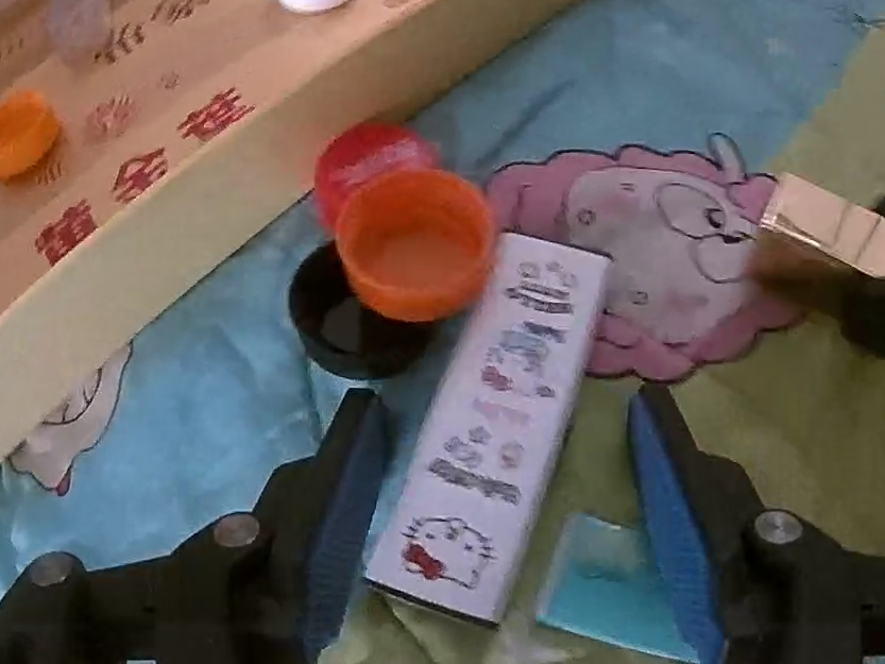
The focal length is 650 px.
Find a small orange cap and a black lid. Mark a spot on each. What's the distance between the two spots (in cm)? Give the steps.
Small orange cap: pixel (17, 134), depth ~ 15.9 cm
Black lid: pixel (360, 328), depth ~ 12.7 cm
Offset in the image plane ~ 13.4 cm
Depth offset = 15.9 - 12.7 = 3.2 cm
Distance = sqrt(offset in the image plane**2 + depth offset**2) = sqrt(13.4**2 + 3.2**2) = 13.8 cm
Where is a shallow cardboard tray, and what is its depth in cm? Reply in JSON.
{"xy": [228, 191], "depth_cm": 13.6}
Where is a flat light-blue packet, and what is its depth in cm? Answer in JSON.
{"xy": [608, 589], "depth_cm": 10.4}
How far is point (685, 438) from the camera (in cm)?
10.0
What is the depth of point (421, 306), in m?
0.12
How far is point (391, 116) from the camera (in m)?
0.17
